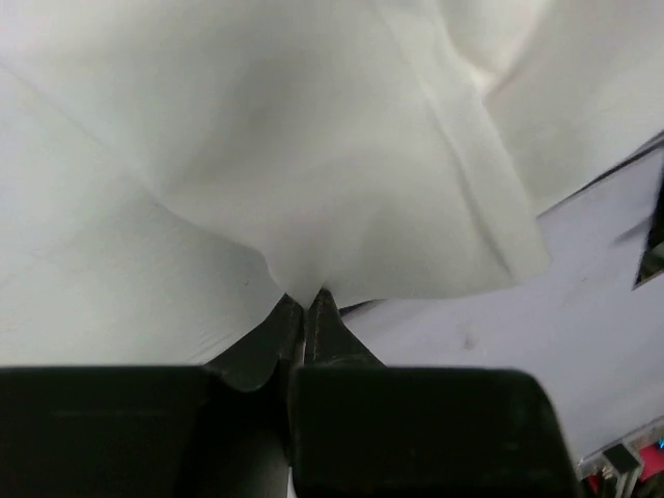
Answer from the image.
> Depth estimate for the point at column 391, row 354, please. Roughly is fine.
9 in
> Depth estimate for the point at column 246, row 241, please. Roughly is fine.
6 in
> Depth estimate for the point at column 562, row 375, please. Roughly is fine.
13 in
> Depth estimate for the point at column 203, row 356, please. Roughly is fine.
7 in
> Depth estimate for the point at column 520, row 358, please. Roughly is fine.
11 in
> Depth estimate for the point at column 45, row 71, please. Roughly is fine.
4 in
